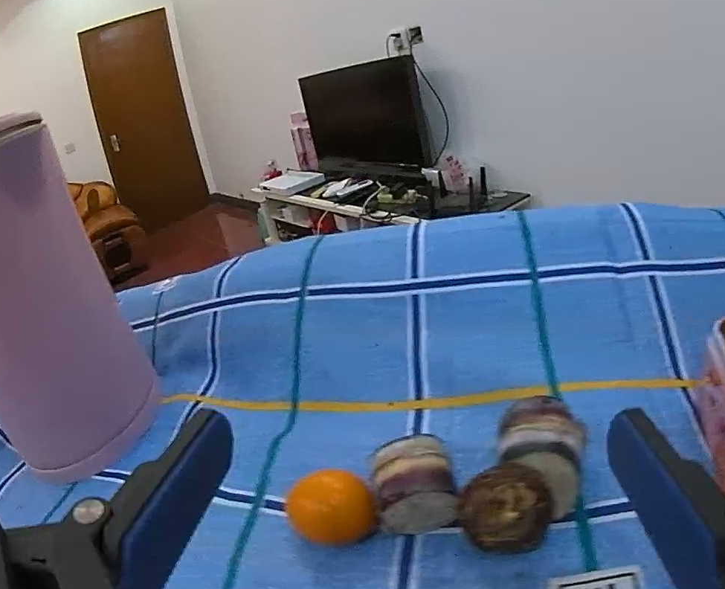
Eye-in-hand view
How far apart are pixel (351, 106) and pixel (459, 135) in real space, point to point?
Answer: 510 mm
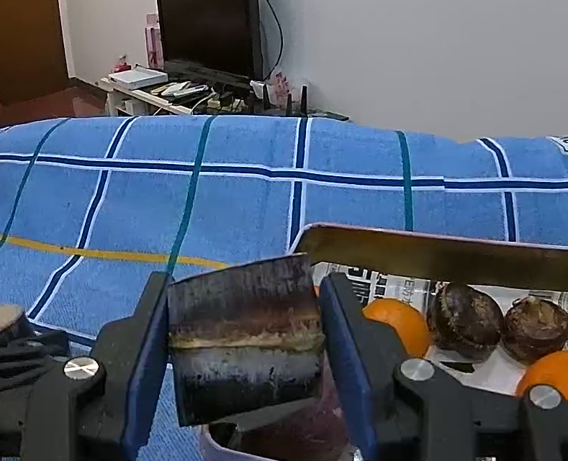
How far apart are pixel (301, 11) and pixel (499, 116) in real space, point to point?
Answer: 861 mm
